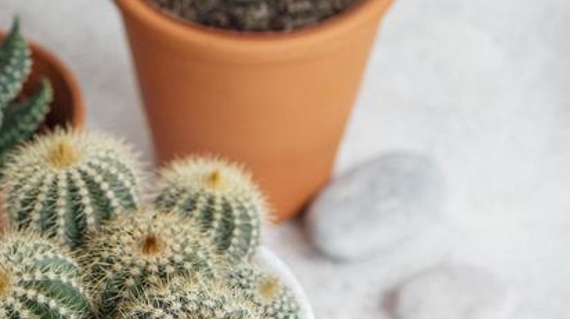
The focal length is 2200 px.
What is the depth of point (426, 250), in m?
0.848
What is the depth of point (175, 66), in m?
0.819
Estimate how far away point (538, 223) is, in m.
0.855
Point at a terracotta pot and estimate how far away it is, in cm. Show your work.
Location: (252, 78)
Edges: (130, 47), (354, 100)
Size in pixels = √((354 - 130)² + (100 - 47)²) = 230 px
Physical size ≈ 8.6 cm
Distance = focal length × physical size / size in pixels = 2200 × 8.6 / 230 = 82.3 cm
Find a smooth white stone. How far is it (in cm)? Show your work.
Location: (377, 206)
Edges: (309, 239), (442, 174)
Size in pixels = √((442 - 309)² + (239 - 174)²) = 148 px
Physical size ≈ 5.7 cm
Distance = focal length × physical size / size in pixels = 2200 × 5.7 / 148 = 84.7 cm
